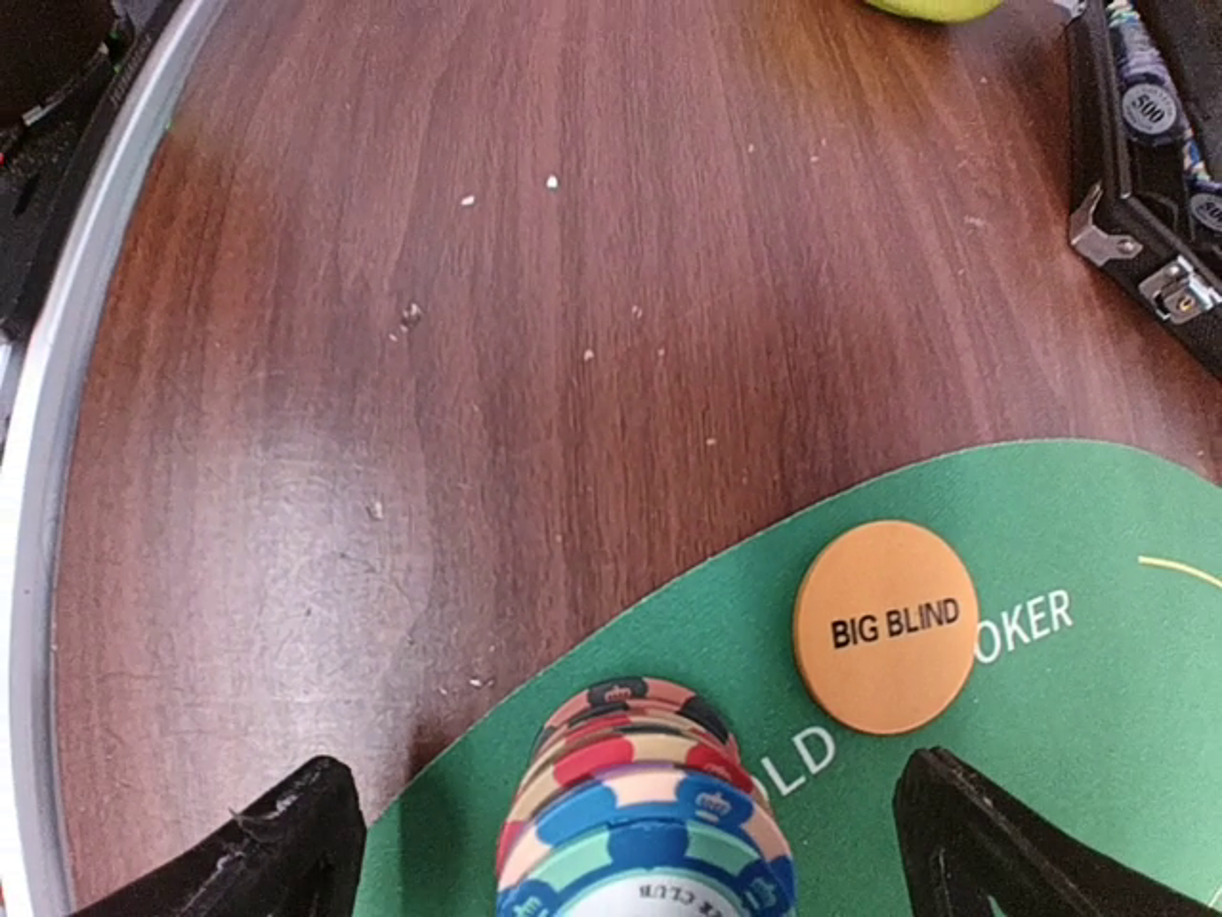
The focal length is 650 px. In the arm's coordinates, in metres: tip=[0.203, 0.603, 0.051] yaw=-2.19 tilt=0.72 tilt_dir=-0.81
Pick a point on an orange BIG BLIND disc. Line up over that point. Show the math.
Orange BIG BLIND disc: at (888, 610)
Where the gripper would land: (630, 801)
Gap right in the picture ≈ 0.063 m
Gap up in the picture ≈ 0.030 m
Picture right, in the arm's axes = (cos(yaw), sin(yaw)) = (cos(-2.19), sin(-2.19)) = (-0.580, -0.814)
Picture up, in the arm's axes = (-sin(yaw), cos(yaw)) = (0.814, -0.580)
Move = gap right × picture right + gap up × picture up = 0.063 × (-0.580, -0.814) + 0.030 × (0.814, -0.580) = (-0.012, -0.069) m
Goal = tip + move = (0.203, 0.603) + (-0.012, -0.069) = (0.191, 0.534) m
Length of the move = √((-0.012)² + (-0.069)²) = 0.070 m
Already lined up (within 0.02 m)? 0.070 ≥ 0.02, so no
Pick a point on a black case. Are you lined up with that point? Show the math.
Black case: at (1135, 230)
Where the gripper would land: (630, 801)
Gap right in the picture ≈ 0.175 m
Gap up in the picture ≈ 0.141 m
Picture right, in the arm's axes = (cos(yaw), sin(yaw)) = (cos(-2.19), sin(-2.19)) = (-0.580, -0.814)
Picture up, in the arm's axes = (-sin(yaw), cos(yaw)) = (0.814, -0.580)
Move = gap right × picture right + gap up × picture up = 0.175 × (-0.580, -0.814) + 0.141 × (0.814, -0.580) = (0.013, -0.224) m
Goal = tip + move = (0.203, 0.603) + (0.013, -0.224) = (0.216, 0.379) m
Length of the move = √(0.013² + (-0.224)²) = 0.224 m
Lined up (within 0.02 m)? 0.224 ≥ 0.02, so no
